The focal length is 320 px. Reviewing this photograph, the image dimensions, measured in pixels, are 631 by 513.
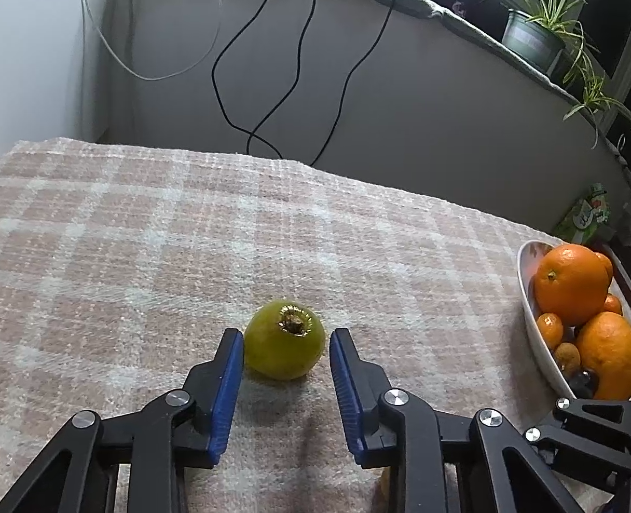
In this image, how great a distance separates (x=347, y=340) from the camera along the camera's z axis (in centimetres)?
11.2

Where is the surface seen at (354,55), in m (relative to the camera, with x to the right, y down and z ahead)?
(0.063, -0.296, 0.406)

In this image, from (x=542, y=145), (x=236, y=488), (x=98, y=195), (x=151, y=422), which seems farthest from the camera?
(x=542, y=145)

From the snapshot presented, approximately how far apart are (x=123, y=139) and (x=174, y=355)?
0.481 m

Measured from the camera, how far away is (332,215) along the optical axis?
0.698ft

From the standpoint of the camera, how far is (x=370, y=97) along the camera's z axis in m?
0.469

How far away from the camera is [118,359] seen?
0.108 meters

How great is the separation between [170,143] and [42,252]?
1.305ft

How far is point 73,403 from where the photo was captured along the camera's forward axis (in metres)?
0.088

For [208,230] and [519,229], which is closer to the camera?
[208,230]

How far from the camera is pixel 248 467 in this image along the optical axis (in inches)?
3.92

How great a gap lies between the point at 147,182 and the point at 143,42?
0.343 m

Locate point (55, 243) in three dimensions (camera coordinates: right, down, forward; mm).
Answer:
(-136, -7, 128)

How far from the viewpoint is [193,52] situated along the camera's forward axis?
36.2 cm

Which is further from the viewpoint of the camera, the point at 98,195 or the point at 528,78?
the point at 528,78

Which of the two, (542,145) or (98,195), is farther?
(542,145)

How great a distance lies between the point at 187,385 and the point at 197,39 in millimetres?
449

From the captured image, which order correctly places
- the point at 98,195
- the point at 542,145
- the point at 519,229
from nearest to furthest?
the point at 98,195
the point at 519,229
the point at 542,145

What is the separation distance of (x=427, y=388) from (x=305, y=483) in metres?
0.079

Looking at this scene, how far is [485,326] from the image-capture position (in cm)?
19.1

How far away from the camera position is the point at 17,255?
11.3cm

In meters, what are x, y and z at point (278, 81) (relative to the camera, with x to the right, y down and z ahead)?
(-0.049, -0.255, 0.415)

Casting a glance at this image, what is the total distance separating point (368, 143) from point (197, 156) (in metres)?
0.396
